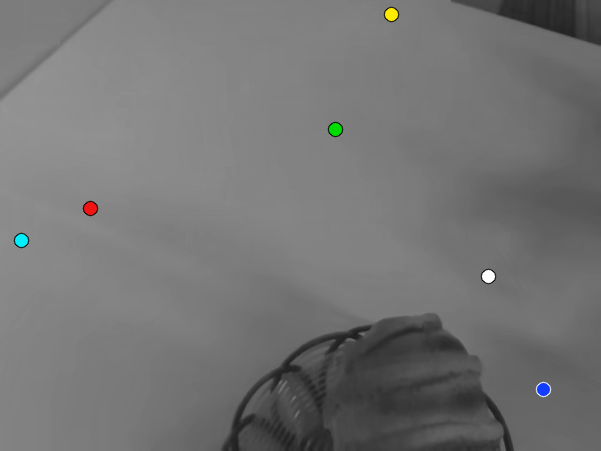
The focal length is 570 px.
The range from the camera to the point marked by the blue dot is 34.1 centimeters.
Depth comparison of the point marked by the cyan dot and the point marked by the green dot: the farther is the point marked by the green dot.
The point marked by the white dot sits 38.9 centimeters from the camera.
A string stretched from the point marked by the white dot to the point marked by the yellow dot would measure 32.1 centimeters.
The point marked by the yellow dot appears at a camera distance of 58.7 centimeters.
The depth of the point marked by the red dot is 37.9 centimeters.
